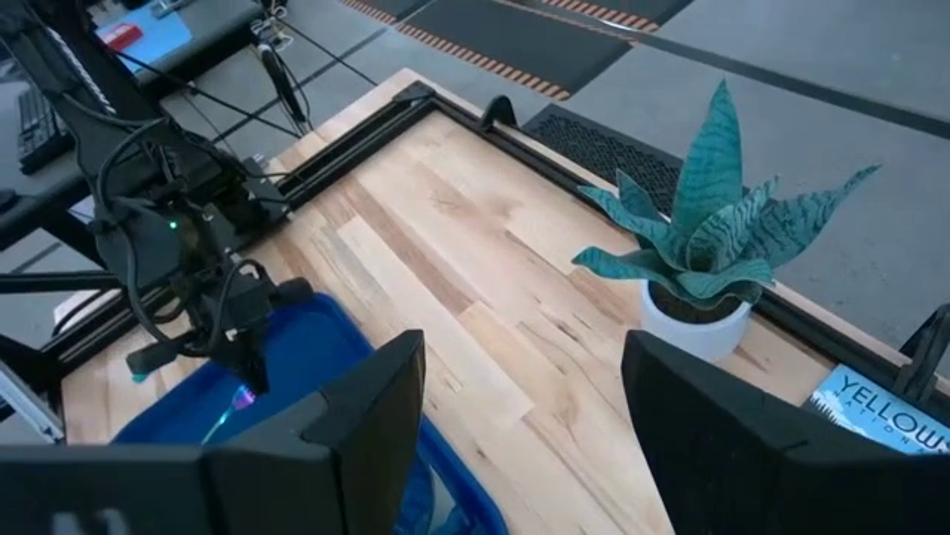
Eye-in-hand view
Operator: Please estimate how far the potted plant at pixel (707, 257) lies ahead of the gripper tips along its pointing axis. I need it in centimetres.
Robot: 28.0 centimetres
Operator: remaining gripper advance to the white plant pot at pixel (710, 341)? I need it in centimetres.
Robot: 29.7 centimetres
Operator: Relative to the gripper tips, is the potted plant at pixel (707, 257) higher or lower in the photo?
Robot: higher
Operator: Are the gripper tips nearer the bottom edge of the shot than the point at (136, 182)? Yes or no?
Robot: yes
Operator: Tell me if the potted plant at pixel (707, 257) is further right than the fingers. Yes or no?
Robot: yes
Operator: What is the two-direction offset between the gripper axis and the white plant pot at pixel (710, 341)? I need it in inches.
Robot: right by 7.9 inches and down by 6.2 inches
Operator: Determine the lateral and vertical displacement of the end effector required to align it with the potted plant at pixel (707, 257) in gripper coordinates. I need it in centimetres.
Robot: right by 17.5 centimetres and down by 7.1 centimetres
